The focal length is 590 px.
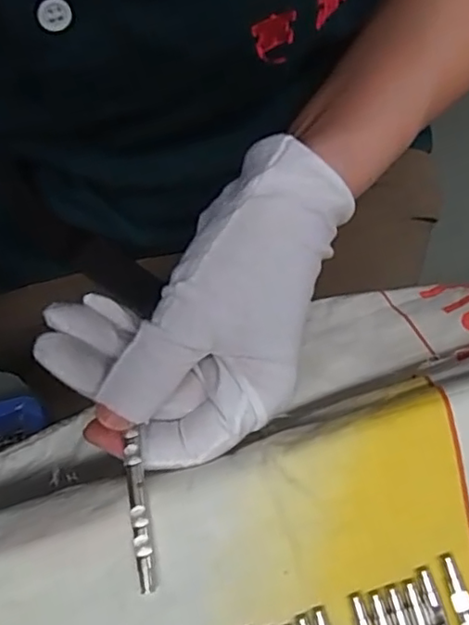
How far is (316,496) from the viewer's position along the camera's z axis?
0.199 m

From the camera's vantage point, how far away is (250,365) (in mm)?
210

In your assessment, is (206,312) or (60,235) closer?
(206,312)

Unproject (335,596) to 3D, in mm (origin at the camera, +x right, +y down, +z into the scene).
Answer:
(34, 95, 191)

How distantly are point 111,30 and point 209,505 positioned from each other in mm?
162

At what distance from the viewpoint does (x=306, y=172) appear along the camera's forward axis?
0.701ft

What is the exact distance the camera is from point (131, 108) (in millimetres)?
255

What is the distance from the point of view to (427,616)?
18.4 centimetres

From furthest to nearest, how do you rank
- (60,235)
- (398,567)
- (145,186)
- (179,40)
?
1. (60,235)
2. (145,186)
3. (179,40)
4. (398,567)

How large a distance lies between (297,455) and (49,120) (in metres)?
0.163

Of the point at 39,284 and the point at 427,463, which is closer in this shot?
the point at 427,463

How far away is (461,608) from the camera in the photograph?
18.3 cm

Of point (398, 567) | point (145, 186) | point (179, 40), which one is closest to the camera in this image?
point (398, 567)

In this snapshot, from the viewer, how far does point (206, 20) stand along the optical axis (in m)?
0.207

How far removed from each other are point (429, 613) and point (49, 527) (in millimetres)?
133

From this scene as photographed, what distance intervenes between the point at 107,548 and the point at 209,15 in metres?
0.182

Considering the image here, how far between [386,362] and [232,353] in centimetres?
11.6

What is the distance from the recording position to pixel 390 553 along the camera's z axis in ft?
0.634

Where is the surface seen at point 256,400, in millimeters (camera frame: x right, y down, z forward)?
(8, 32, 212)

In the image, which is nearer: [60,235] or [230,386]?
[230,386]

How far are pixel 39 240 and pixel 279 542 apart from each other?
0.246 m

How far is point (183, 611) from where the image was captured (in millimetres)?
195

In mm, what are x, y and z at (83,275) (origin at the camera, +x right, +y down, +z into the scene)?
(-91, -22, 383)
